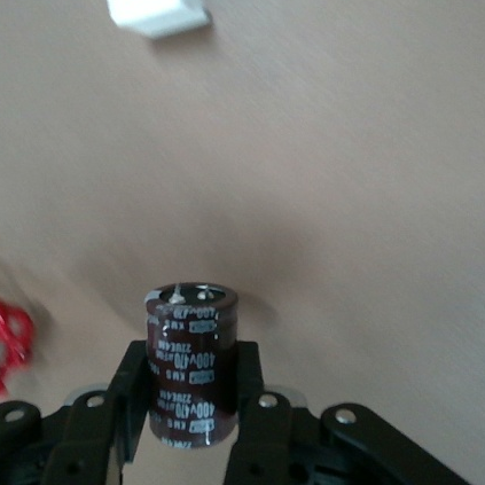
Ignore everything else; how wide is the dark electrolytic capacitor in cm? about 2.7 centimetres
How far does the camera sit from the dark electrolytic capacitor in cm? about 13.1 centimetres
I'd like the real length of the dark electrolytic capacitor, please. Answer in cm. about 5.0 centimetres
